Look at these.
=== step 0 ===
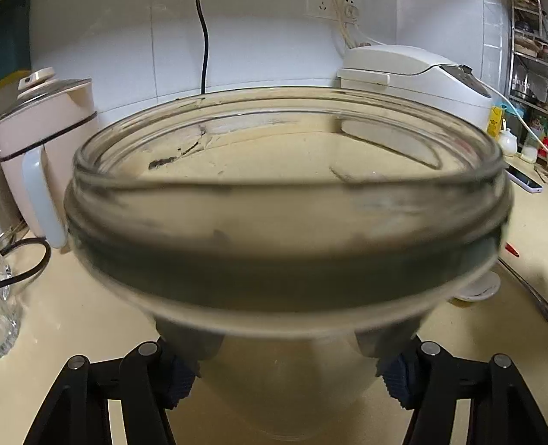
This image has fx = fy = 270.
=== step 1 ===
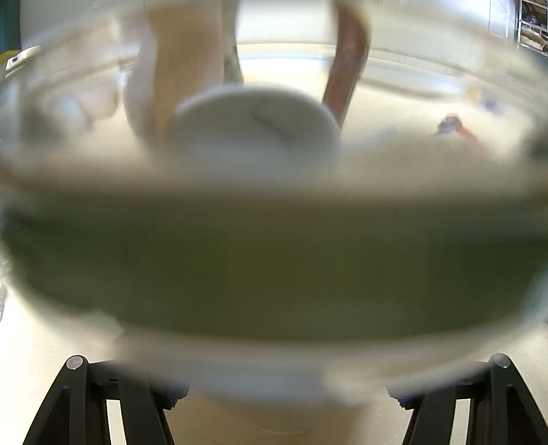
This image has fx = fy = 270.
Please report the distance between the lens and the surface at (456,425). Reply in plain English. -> Somewhere near 9.3 centimetres.
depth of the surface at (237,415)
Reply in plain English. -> Depth: 11.7 centimetres.
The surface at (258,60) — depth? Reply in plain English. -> That's 45.3 centimetres.
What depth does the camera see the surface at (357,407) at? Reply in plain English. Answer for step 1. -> The depth is 11.8 centimetres.
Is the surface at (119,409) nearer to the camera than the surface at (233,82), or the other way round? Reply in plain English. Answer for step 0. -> It's the surface at (119,409).
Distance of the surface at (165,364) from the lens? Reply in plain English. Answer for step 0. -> Approximately 7.4 centimetres.
